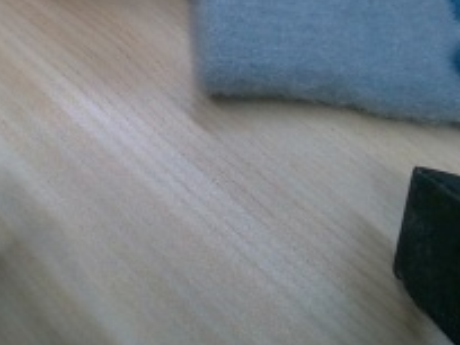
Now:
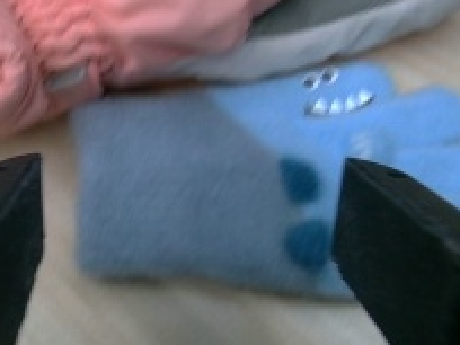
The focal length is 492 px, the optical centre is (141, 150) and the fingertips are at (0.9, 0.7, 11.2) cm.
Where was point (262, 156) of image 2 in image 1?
out of view
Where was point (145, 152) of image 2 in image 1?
out of view
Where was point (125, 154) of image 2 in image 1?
out of view
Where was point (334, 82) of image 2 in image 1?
out of view
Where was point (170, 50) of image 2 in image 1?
out of view
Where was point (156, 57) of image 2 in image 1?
out of view
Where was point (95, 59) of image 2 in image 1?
out of view
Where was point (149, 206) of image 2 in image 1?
[290, 9]
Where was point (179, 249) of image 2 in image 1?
[326, 58]
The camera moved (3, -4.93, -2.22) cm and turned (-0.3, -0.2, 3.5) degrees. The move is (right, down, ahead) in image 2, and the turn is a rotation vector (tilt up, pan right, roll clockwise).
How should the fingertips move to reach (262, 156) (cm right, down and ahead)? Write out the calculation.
Match in image 1: out of view, so can't triangulate
Depth ≈ 13.8 cm
Right of the camera = (x − centre x) × depth / focal length = (262 − 141) × 13.8 / 492 = 3.4 cm
Down from the camera = (y − centre y) × depth / focal length = (156 − 150) × 13.8 / 492 = 0.2 cm
Offset = (right, down, depth) − fingertips = (3.4, 0.2, 13.8) − (0.9, 0.7, 11.2) = (2.5, -0.5, 2.6) cm
If I closed now, would that point be between the fingertips? no
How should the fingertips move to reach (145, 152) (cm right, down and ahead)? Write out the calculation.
Match in image 1: out of view, so can't triangulate
Depth ≈ 13.9 cm
Right of the camera = (x − centre x) × depth / focal length = (145 − 141) × 13.9 / 492 = 0.1 cm
Down from the camera = (y − centre y) × depth / focal length = (152 − 150) × 13.9 / 492 = 0.1 cm
Offset = (right, down, depth) − fingertips = (0.1, 0.1, 13.9) − (0.9, 0.7, 11.2) = (-0.8, -0.6, 2.7) cm
If I closed now, would that point be between the fingertips? no
